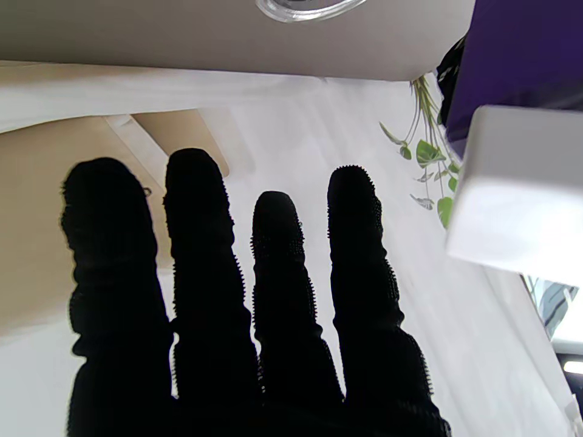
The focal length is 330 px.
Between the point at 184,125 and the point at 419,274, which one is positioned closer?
the point at 184,125

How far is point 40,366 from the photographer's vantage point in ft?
0.952

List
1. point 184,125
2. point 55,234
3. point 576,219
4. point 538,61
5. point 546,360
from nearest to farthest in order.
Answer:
point 576,219
point 538,61
point 55,234
point 184,125
point 546,360

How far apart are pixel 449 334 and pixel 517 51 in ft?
2.057

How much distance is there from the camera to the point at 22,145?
0.330 m

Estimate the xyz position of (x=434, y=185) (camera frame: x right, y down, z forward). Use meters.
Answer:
(0.337, -0.079, 0.800)

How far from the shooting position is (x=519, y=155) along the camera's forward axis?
9.9 cm

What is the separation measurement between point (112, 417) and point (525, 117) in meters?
0.133

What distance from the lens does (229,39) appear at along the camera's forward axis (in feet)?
1.466

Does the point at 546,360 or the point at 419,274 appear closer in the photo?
the point at 419,274

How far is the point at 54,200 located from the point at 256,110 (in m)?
0.324

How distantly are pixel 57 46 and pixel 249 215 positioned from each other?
0.296m

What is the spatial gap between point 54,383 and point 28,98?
0.946 ft

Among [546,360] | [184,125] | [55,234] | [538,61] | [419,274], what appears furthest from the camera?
[546,360]

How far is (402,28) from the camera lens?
23.19 inches

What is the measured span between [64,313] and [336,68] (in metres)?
0.608

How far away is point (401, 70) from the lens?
0.790 m

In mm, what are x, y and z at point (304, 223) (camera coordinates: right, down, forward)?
(20, 7, 535)

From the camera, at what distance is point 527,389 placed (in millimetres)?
743

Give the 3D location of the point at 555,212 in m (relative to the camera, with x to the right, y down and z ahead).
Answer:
(0.076, -0.002, 0.098)

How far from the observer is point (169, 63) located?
17.31 inches

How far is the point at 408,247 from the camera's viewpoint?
2.198ft

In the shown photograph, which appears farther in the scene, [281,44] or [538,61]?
[281,44]
